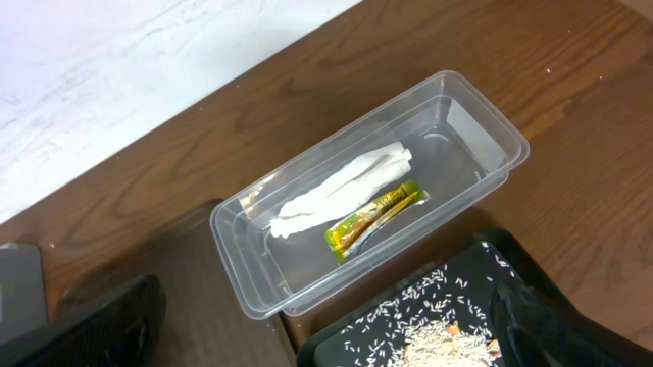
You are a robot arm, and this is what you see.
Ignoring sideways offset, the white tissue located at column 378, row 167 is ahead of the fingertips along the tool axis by 31.2 centimeters.
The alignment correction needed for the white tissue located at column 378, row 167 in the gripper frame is 6.6 centimeters to the right and 8.4 centimeters down.
